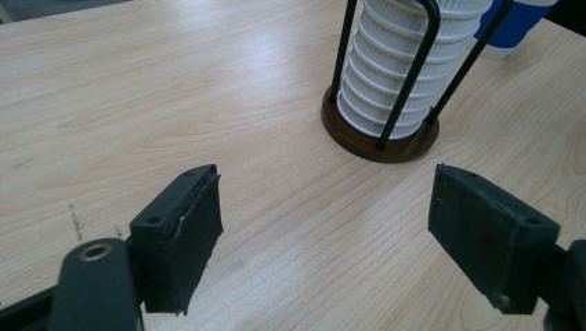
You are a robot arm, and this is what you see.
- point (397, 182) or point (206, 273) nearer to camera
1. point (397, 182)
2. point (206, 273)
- 2. point (206, 273)
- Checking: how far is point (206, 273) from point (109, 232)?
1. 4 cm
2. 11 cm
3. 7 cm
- 3. 7 cm
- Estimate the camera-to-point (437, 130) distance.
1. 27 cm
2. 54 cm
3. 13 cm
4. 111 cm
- 1. 27 cm
